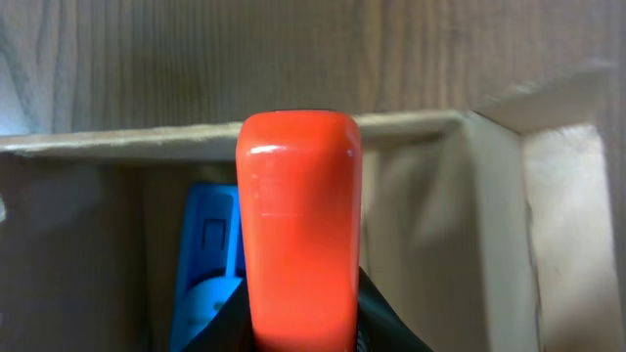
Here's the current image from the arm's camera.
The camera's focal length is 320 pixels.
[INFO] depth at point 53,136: 82 millimetres.
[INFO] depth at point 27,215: 87 millimetres.
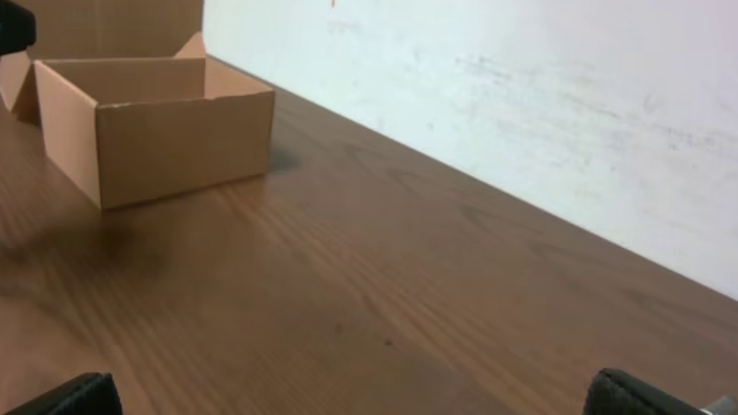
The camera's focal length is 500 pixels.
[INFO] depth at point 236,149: 522 millimetres.
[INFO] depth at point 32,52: 804 millimetres.
